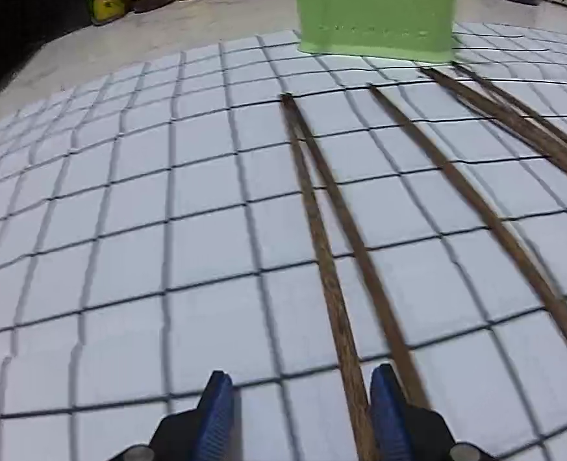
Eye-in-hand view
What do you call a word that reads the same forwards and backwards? A palindrome
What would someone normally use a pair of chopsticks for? They are used for picking up food and eating it.
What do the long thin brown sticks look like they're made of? Wood, by the look of it
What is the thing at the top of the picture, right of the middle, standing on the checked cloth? A light green container
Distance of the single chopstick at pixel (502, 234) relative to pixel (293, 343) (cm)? 10.6 centimetres
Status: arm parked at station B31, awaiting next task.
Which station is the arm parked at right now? The arm is parked at station B31.
